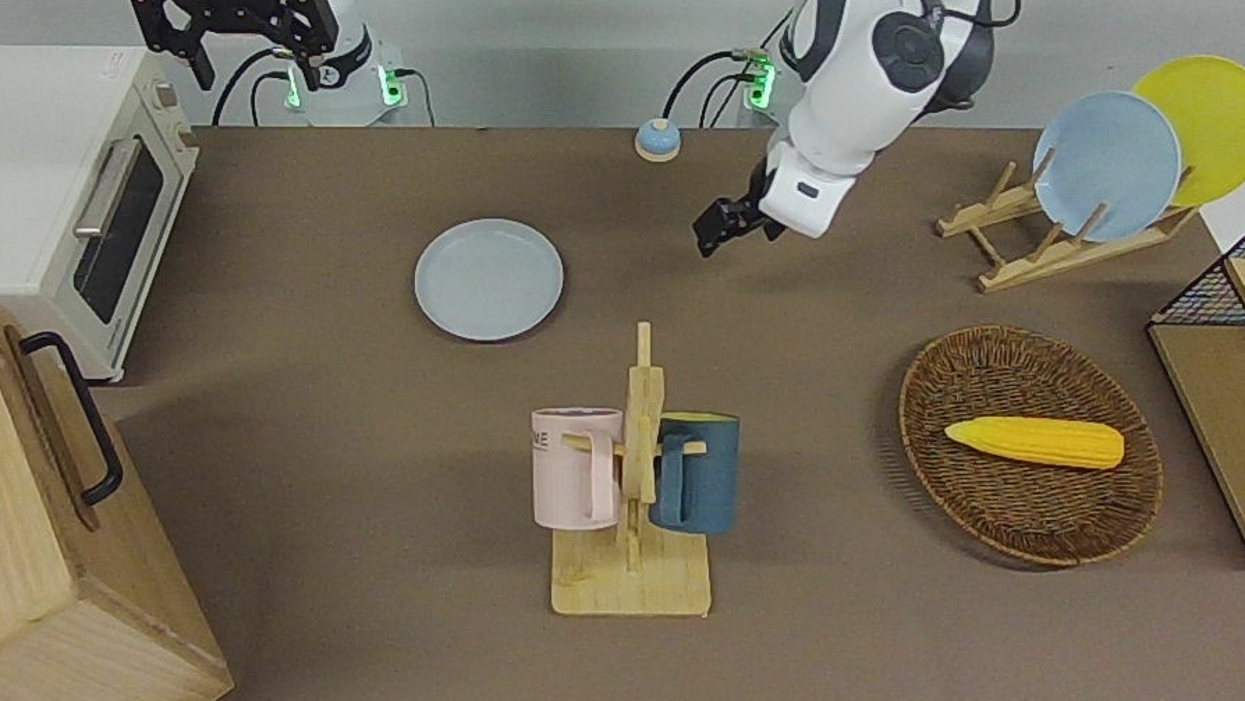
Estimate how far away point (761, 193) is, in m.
0.873
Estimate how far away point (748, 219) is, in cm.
90.5
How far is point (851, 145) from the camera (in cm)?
75.6
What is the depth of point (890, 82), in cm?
69.6
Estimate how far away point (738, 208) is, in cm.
89.4
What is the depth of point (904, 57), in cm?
69.4
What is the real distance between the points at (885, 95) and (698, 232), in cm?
27.4
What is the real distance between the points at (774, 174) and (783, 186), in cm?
1.8
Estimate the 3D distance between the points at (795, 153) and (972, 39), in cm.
18.7
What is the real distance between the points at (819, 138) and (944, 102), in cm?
13.7
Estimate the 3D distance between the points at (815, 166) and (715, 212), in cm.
13.5
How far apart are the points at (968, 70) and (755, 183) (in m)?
0.221
